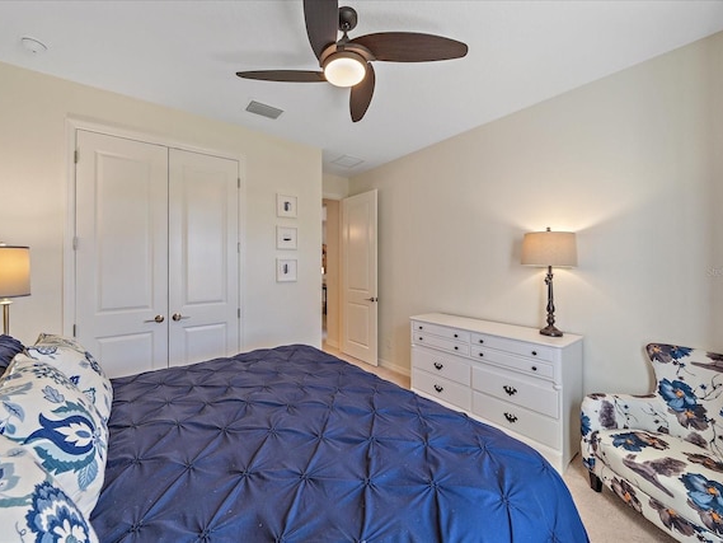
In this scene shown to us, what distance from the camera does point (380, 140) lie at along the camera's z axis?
3352 millimetres

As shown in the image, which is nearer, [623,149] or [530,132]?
[623,149]

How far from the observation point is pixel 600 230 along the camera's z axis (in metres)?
2.36

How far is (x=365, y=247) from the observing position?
13.8ft

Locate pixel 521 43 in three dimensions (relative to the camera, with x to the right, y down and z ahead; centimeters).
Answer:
(94, -135, 193)

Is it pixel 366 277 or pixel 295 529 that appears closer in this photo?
pixel 295 529

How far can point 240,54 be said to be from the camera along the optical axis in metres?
1.97

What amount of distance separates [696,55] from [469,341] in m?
2.28

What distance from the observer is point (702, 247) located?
6.48 ft

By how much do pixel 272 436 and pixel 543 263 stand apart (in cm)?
212

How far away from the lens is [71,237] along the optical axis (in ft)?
7.26

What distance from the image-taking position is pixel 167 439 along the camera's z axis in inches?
42.8

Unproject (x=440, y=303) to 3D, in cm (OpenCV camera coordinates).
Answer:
(84, 35, 349)

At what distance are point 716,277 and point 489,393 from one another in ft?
5.02

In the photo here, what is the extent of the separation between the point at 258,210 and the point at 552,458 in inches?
124

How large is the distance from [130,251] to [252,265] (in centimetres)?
101

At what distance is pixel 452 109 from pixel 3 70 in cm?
321

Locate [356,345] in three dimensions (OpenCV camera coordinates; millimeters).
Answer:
(-85, 1029, 4430)

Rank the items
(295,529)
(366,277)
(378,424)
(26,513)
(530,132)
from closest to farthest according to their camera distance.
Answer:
(26,513) < (295,529) < (378,424) < (530,132) < (366,277)

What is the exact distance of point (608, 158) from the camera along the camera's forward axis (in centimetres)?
232

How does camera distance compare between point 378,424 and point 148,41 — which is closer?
point 378,424

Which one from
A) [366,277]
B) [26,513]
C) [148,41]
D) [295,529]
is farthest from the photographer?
[366,277]

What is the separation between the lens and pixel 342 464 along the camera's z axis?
0.98 meters
